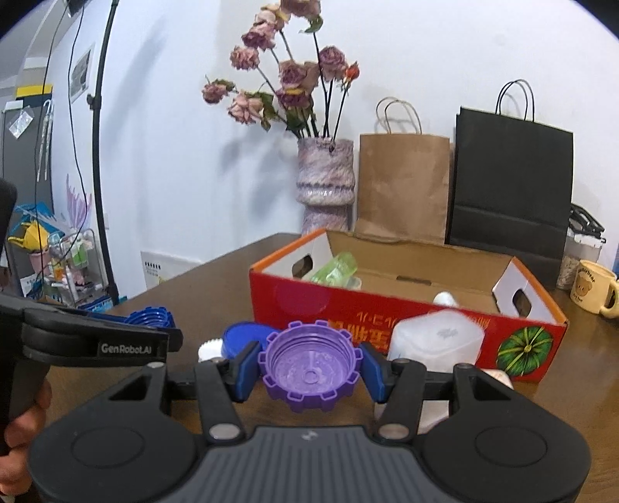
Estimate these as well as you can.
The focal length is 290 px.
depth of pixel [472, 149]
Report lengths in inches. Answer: 17.2 inches.
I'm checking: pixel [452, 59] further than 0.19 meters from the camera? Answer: Yep.
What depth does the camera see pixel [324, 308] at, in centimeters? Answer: 27.2 centimeters.
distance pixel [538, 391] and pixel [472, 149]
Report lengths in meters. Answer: 0.433 meters.
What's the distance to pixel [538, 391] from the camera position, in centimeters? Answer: 20.1 centimeters.
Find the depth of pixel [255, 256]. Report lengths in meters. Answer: 0.568 meters.
